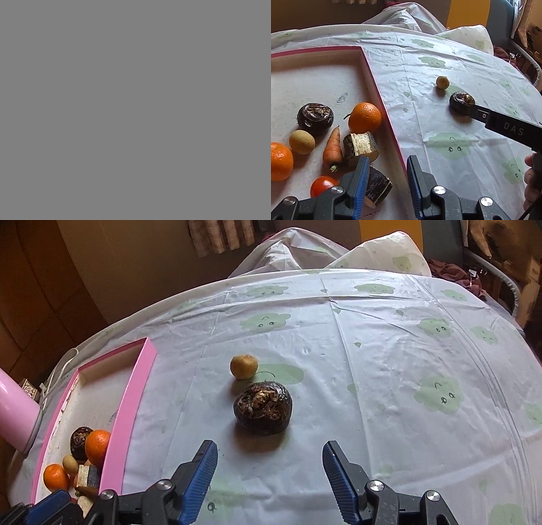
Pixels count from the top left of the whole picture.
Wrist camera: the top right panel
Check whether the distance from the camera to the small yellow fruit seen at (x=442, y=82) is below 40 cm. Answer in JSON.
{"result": true}
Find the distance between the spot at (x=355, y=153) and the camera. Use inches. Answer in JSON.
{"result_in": 5.3}
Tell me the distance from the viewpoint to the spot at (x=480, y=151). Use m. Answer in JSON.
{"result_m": 0.214}
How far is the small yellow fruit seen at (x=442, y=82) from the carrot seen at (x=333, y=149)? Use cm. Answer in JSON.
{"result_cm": 21.3}
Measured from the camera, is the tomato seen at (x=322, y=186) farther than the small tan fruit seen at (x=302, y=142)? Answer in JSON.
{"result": false}
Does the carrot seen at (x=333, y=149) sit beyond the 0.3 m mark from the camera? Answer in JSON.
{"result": false}
